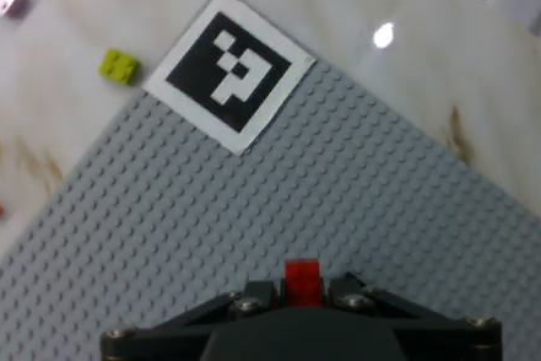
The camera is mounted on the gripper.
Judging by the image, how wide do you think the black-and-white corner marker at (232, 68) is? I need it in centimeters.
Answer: roughly 6.6 cm
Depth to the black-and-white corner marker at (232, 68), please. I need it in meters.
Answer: roughly 0.306 m
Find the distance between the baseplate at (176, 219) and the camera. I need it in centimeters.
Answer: roughly 29.9 cm
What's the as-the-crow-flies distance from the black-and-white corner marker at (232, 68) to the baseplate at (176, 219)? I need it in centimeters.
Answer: roughly 8.8 cm
